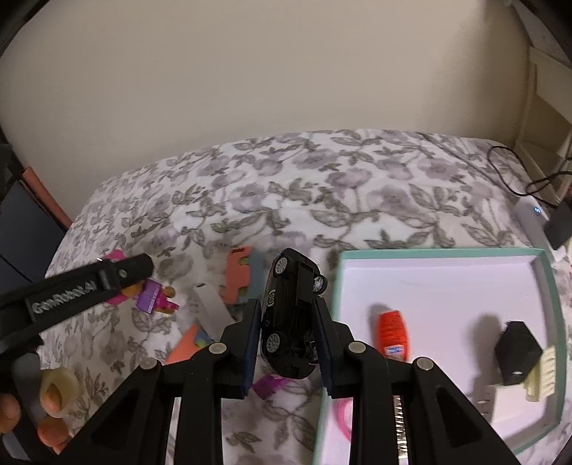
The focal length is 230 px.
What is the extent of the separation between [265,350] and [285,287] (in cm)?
3.5

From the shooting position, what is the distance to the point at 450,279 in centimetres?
19.7

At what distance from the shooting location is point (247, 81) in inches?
15.55

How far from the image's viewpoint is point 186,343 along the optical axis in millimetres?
202

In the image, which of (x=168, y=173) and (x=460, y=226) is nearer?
(x=460, y=226)

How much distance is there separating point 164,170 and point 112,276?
0.51 metres

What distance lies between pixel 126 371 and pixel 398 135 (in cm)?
59.6

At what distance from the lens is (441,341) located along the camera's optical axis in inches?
6.41

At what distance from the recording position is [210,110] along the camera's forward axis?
454 mm

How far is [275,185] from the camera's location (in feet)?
1.16

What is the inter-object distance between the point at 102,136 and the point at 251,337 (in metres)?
0.83

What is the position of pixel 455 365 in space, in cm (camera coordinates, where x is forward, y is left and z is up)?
(14.4, -16.1, -12.2)

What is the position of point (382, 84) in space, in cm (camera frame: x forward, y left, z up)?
(35.1, -18.8, 29.3)

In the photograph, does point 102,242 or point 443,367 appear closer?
point 443,367

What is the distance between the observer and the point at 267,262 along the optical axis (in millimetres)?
268

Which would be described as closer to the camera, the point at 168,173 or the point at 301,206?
the point at 301,206

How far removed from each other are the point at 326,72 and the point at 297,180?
0.24m

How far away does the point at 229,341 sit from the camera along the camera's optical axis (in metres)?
0.08

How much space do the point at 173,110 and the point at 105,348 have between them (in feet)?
1.75

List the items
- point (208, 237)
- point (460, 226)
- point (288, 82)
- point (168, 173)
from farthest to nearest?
1. point (168, 173)
2. point (288, 82)
3. point (208, 237)
4. point (460, 226)

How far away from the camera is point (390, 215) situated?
0.26m

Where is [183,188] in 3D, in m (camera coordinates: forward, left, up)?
(0.420, 0.204, 0.090)

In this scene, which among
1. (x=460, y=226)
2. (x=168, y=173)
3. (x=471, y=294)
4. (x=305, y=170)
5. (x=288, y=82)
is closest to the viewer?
(x=471, y=294)
